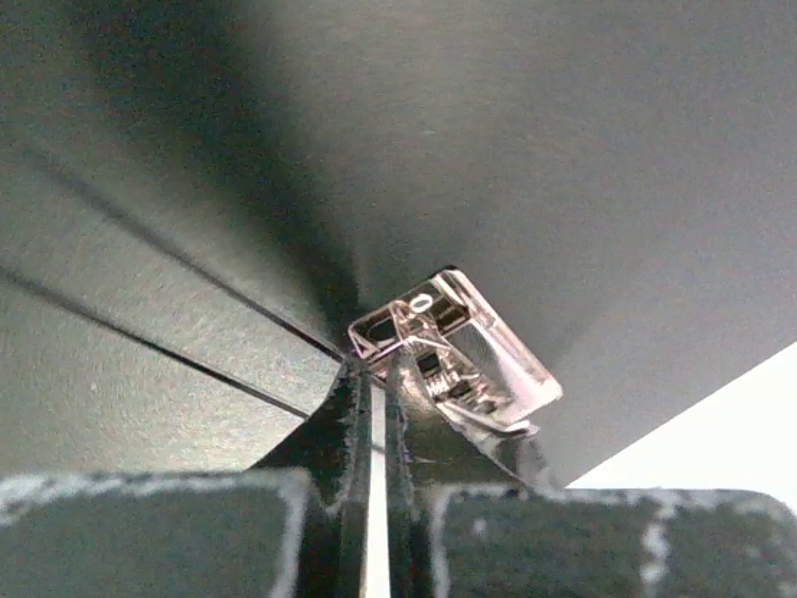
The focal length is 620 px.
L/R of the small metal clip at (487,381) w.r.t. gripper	Right
